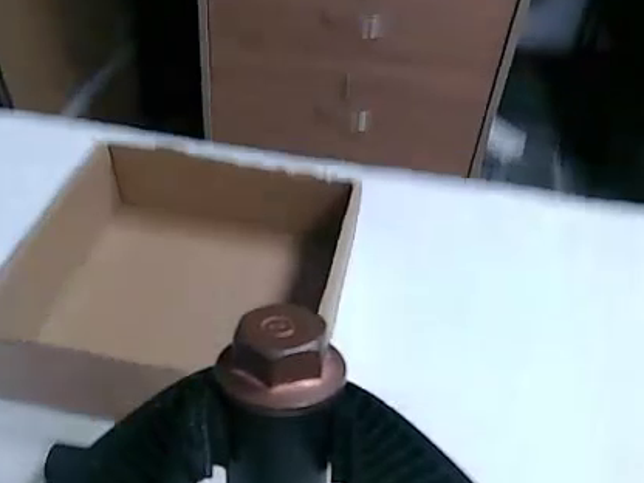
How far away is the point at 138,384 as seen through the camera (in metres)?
0.289

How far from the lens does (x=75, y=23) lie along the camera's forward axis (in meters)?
1.243

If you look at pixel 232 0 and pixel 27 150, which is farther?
pixel 232 0

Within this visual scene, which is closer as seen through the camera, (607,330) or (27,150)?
(607,330)

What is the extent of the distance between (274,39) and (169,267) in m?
0.923

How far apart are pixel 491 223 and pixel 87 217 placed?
0.258 metres

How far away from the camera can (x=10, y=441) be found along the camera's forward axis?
0.314 metres

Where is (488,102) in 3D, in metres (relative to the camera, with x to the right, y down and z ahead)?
(0.282, -0.234, 1.215)

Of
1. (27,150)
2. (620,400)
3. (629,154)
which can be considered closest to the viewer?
(620,400)

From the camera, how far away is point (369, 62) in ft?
4.075

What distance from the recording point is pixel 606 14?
1.769m

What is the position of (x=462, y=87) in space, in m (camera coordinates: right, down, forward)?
(0.237, -0.259, 1.212)

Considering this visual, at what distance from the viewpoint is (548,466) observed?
32.3 cm

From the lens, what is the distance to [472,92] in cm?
120.9

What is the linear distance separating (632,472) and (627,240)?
182mm

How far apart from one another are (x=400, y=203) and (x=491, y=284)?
94 millimetres

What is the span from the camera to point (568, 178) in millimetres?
1678
